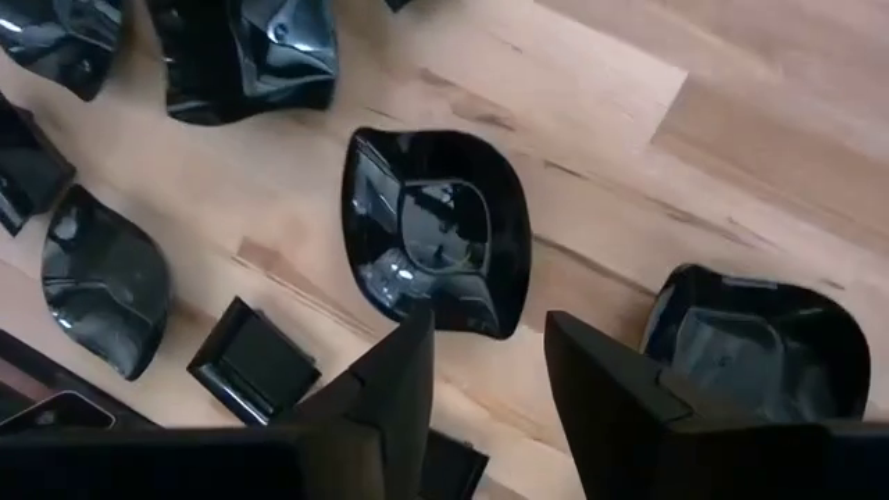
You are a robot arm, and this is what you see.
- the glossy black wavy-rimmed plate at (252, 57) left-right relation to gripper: Left.
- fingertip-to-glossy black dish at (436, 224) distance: 0.09 m.
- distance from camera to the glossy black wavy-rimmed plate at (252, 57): 0.21 m.
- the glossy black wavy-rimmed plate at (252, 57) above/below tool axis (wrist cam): Up by 0.07 m.
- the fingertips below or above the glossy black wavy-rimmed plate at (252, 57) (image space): Below.
